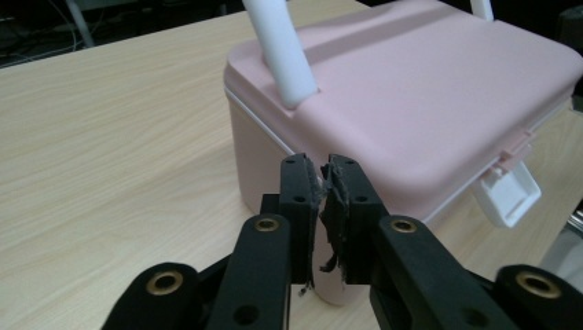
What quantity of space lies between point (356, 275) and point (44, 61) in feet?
1.783

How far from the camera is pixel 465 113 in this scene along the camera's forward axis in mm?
157

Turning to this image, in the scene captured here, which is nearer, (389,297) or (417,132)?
(389,297)

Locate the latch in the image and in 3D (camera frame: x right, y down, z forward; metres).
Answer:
(510, 191), at (0.134, 0.016, 0.180)

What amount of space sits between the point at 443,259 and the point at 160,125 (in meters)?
0.354

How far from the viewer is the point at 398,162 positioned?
13.0 centimetres

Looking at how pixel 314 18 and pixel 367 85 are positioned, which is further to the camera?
pixel 314 18

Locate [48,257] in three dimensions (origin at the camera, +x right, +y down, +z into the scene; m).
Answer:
(-0.197, 0.075, 0.240)

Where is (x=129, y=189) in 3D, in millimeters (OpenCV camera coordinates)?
(-158, 23, 291)

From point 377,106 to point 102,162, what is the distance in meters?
0.292

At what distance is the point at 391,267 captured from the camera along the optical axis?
6.5cm

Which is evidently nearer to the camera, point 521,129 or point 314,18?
point 521,129

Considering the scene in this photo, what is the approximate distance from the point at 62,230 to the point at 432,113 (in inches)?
11.90

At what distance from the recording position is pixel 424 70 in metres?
0.181

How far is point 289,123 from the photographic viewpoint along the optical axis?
0.156 m

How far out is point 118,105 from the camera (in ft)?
1.226

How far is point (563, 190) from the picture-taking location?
332mm

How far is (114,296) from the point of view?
22.4 centimetres
